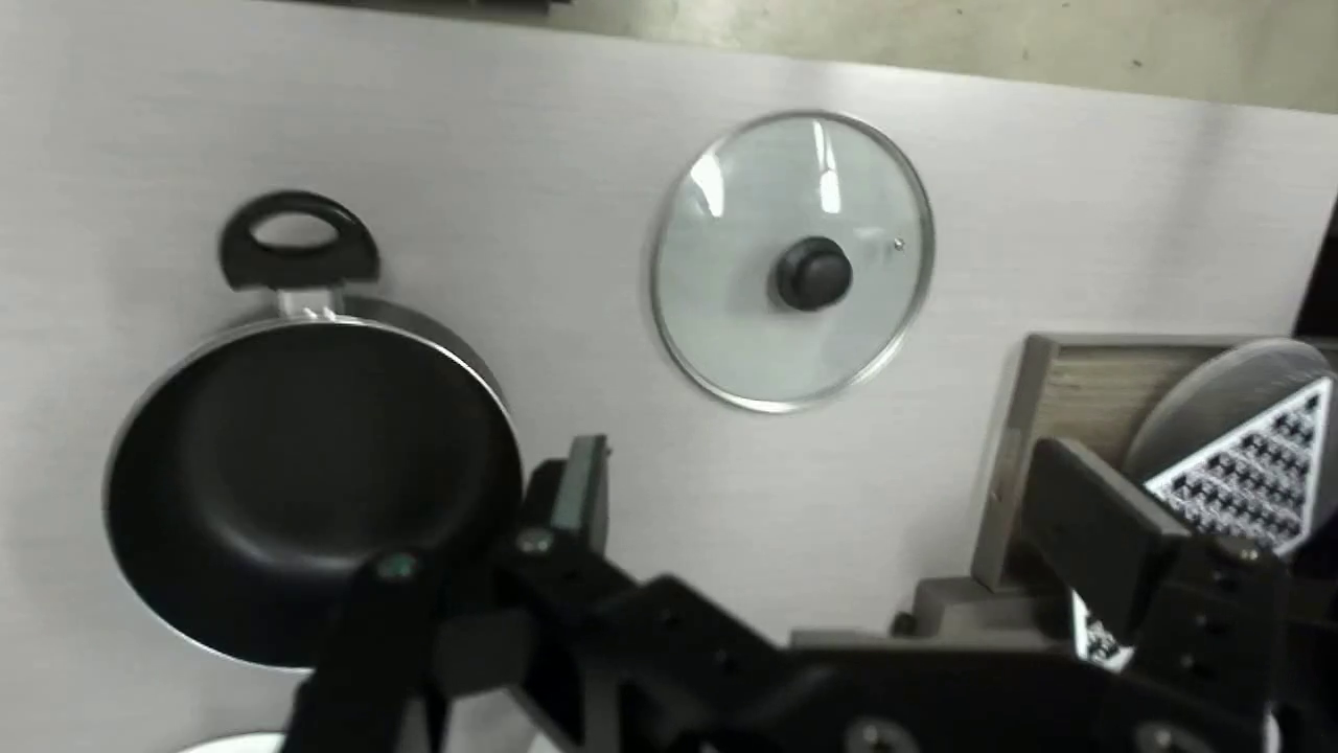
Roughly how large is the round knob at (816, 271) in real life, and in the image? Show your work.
Real size ≈ 5.9 cm
Edges: (776, 291), (846, 257)
Apparent size = √((846 − 776)² + (291 − 257)²) = 78 px
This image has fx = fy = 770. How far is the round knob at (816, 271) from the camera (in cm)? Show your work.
Distance = focal length × real size / apparent size = 770 × 5.9 / 78 = 58.2 cm
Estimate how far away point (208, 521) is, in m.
0.544
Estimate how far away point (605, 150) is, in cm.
56.1
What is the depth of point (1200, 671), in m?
0.084
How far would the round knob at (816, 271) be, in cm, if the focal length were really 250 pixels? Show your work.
Distance = focal length × real size / apparent size = 250 × 5.9 / 78 = 18.9 cm
